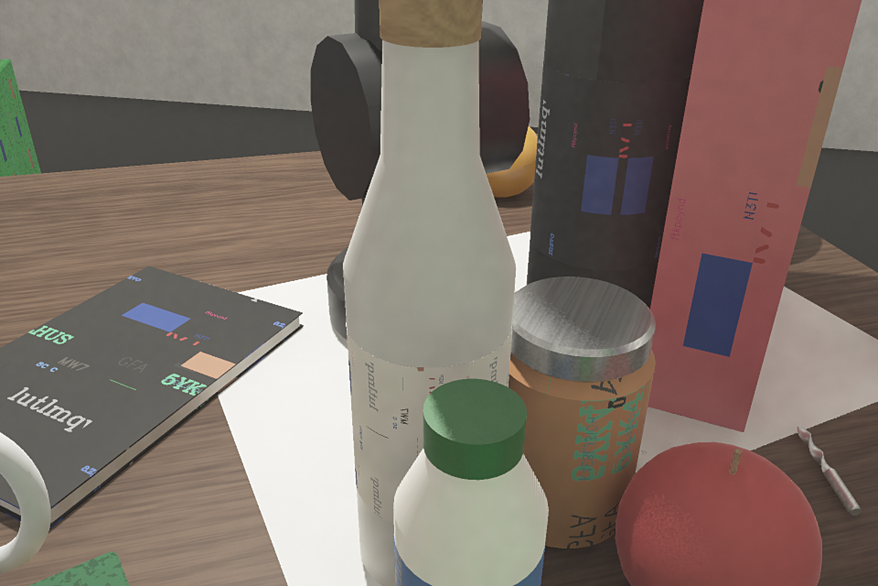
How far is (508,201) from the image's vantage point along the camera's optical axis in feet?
2.165

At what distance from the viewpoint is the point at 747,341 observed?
37.3cm

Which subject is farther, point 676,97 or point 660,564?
point 676,97

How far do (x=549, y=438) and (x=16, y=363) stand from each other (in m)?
0.311

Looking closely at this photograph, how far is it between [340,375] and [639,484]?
20.1 centimetres

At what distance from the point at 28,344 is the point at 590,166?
34.3cm

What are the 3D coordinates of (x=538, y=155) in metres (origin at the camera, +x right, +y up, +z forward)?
(0.062, 0.086, 0.472)

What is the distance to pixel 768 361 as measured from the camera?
1.492 ft

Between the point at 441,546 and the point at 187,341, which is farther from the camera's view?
the point at 187,341

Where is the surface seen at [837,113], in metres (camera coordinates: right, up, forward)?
(1.765, 0.796, 3.361)

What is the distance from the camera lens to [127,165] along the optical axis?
3165 millimetres

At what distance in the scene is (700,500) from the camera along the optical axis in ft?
0.878

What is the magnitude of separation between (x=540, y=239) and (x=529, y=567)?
0.936ft

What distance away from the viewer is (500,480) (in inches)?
8.54

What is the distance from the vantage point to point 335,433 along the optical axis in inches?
15.52

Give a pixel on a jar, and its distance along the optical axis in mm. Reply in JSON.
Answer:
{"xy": [582, 397], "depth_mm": 284}

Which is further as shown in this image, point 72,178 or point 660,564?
point 72,178

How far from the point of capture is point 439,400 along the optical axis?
0.223 m
